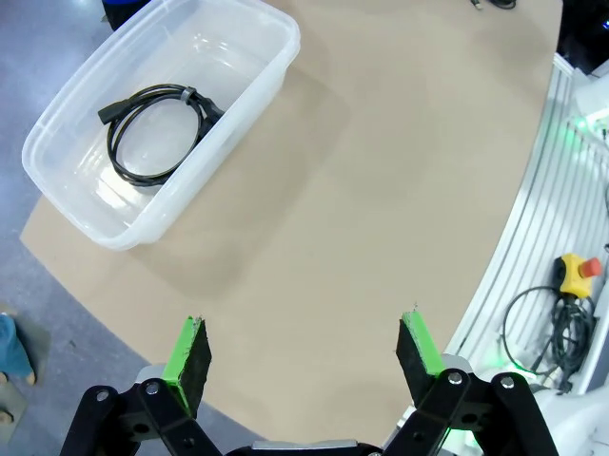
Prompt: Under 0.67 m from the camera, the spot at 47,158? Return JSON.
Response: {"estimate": true}

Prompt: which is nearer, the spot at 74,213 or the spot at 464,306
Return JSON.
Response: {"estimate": "spot at 74,213"}

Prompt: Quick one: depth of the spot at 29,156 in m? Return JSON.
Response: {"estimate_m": 0.307}

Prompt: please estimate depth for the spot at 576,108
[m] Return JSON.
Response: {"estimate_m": 0.674}

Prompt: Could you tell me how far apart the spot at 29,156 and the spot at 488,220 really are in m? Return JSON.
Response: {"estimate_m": 0.611}

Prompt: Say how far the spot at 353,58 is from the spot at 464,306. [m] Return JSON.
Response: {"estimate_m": 0.398}

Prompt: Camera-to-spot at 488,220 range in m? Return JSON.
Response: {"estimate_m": 0.452}

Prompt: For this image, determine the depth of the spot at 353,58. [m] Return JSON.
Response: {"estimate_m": 0.478}

